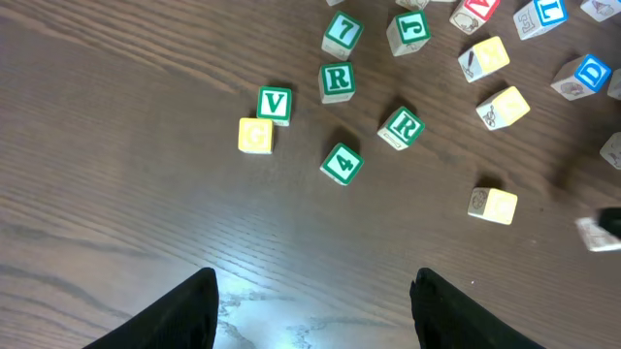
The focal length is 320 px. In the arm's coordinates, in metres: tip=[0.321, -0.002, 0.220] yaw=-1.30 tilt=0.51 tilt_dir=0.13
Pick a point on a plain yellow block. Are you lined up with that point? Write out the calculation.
Plain yellow block: pixel (255, 127)
Spot straight below the gripper: (293, 218)
Offset right in the image: about -0.037 m
Offset up in the image: about 0.087 m
Image right, in the arm's axes = (cos(yaw), sin(yaw)) = (cos(-1.30), sin(-1.30)) = (0.267, -0.964)
Image up, in the arm's axes = (-sin(yaw), cos(yaw)) = (0.964, 0.267)
Move = offset right * image right + offset up * image up = -0.037 * (0.267, -0.964) + 0.087 * (0.964, 0.267) = (0.074, 0.059) m
Target = tip + move = (0.321, -0.002) + (0.074, 0.059) = (0.395, 0.057) m
Length of the move = sqrt(0.074^2 + 0.059^2) = 0.095 m
Lined up (within 0.02 m)? 0.095 >= 0.02, so no
